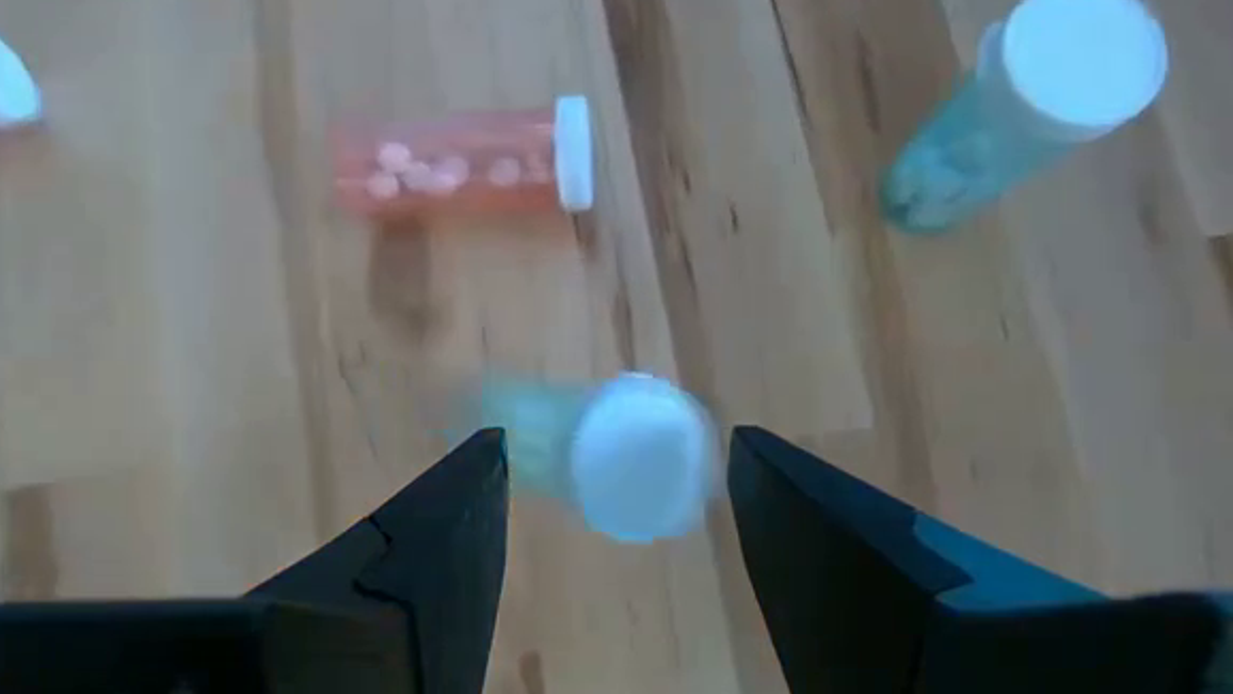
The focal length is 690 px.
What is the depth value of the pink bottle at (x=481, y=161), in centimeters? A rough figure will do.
Around 18 centimeters.

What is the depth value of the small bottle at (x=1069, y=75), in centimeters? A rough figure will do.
Around 11 centimeters.

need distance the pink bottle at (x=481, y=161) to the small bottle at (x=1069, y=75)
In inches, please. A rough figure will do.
Around 5 inches.

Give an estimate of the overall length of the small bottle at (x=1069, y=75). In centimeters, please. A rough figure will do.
Around 6 centimeters.

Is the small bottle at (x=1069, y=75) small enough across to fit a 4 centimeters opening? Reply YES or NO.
YES.

